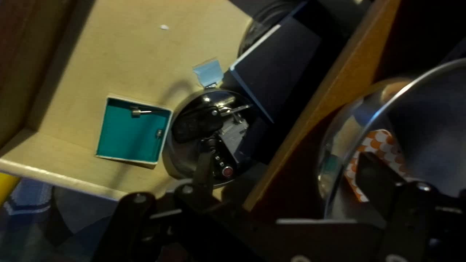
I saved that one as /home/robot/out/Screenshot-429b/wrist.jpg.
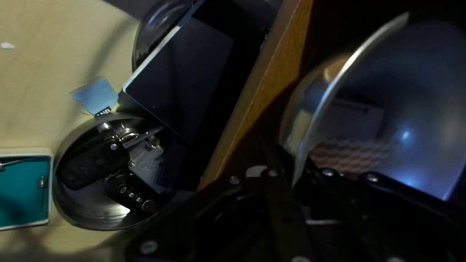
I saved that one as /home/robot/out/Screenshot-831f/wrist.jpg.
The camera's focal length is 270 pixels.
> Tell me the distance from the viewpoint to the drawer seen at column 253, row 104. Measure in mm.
181mm.
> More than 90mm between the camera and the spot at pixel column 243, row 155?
Yes.
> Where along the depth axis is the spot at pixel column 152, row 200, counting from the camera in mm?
306mm.
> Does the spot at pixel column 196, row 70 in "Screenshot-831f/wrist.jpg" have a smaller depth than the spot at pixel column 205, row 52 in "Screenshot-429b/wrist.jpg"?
Yes.
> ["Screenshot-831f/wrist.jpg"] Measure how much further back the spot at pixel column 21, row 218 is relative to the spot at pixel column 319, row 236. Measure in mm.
156mm.
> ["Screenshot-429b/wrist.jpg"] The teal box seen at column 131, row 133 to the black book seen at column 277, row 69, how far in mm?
189mm.
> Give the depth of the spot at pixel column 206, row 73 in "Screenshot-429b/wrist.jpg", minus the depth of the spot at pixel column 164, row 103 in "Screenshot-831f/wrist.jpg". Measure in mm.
69mm.
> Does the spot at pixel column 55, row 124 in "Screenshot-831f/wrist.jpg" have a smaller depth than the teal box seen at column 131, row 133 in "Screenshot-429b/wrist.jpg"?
Yes.
